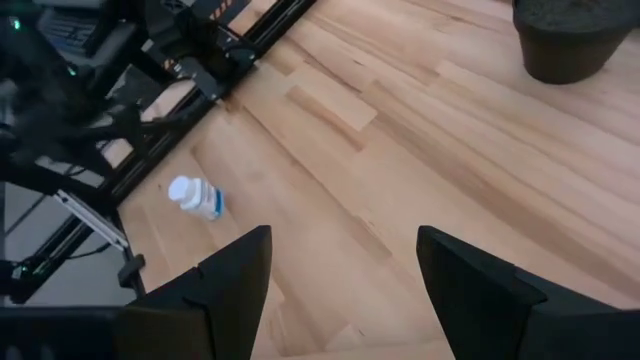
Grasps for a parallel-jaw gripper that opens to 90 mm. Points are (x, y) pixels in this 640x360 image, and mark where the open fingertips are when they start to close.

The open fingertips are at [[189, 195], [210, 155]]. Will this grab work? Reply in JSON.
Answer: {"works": false, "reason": "finger_hits_object"}

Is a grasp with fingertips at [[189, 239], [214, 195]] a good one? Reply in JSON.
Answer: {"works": false, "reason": "misses"}

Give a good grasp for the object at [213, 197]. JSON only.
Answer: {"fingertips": [[182, 216], [205, 175]]}

